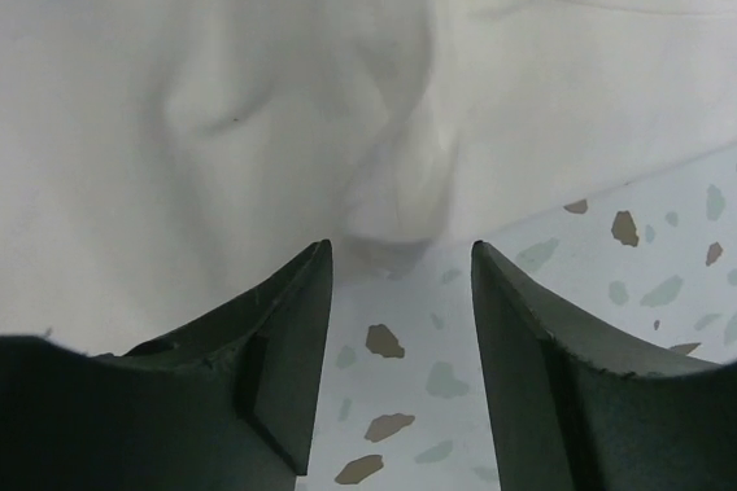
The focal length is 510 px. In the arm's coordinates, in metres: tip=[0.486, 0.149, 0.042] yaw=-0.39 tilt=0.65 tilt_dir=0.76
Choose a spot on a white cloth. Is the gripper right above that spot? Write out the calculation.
White cloth: at (231, 74)
Where the gripper would land: (375, 221)
Error right in the picture ≈ -0.042 m
Error up in the picture ≈ 0.051 m
Picture right, in the arm's axes = (cos(yaw), sin(yaw)) = (cos(-0.39), sin(-0.39)) = (0.925, -0.380)
Picture up, in the arm's axes = (-sin(yaw), cos(yaw)) = (0.380, 0.925)
Move = error right · picture right + error up · picture up = -0.042 · (0.925, -0.380) + 0.051 · (0.380, 0.925) = (-0.019, 0.063) m
Target = tip + move = (0.486, 0.149) + (-0.019, 0.063) = (0.467, 0.212) m
Length of the move = √((-0.019)² + 0.063²) = 0.066 m
Lined up (within 0.02 m)? 0.066 ≥ 0.02, so no
